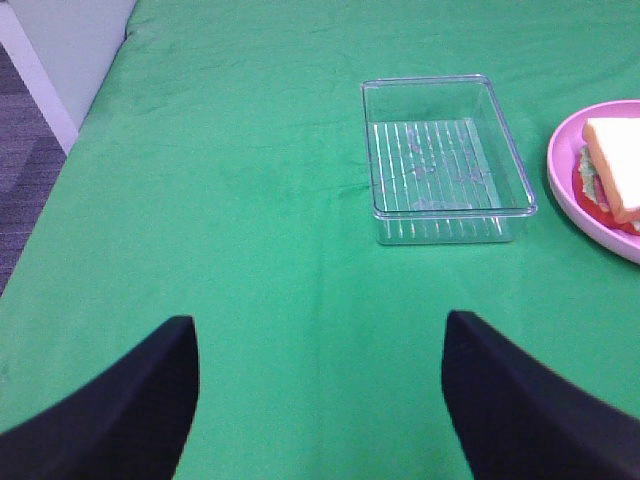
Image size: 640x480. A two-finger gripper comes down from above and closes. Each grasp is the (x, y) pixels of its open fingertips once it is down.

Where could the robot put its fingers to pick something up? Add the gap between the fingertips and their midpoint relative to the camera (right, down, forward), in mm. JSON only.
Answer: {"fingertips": [[474, 160], [524, 159]], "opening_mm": 48, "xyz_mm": [177, -57, 482]}

